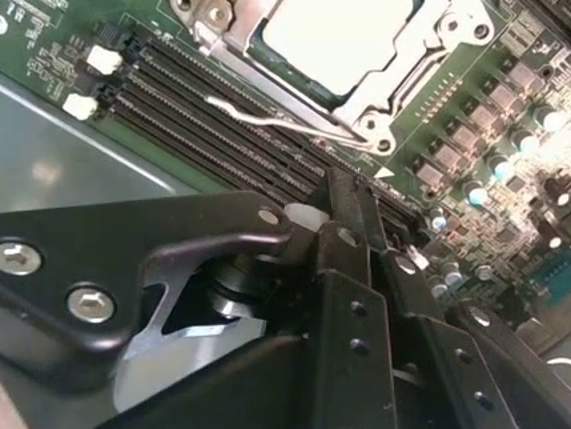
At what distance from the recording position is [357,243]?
12.3 cm

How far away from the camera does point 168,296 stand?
0.10m

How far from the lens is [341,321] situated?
0.283 feet

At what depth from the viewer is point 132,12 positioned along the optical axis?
0.648ft

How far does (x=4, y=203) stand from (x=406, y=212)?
17.7 centimetres

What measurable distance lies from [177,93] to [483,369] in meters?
0.16

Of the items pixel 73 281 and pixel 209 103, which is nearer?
pixel 73 281

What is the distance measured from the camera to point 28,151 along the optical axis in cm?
21.7

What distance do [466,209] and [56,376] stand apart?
0.668 feet

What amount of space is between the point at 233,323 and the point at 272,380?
3.4cm

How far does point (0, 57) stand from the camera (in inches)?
8.16

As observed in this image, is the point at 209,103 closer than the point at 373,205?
No

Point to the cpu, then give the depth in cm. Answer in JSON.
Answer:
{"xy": [337, 17], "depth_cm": 18.9}

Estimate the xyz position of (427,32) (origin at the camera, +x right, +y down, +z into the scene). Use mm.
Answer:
(52, -67, 193)

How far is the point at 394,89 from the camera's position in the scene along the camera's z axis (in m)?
0.20

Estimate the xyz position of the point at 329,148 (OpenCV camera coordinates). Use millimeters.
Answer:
(19, -28, 222)

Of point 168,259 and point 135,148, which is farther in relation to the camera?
point 135,148

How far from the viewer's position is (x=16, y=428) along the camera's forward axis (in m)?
0.07
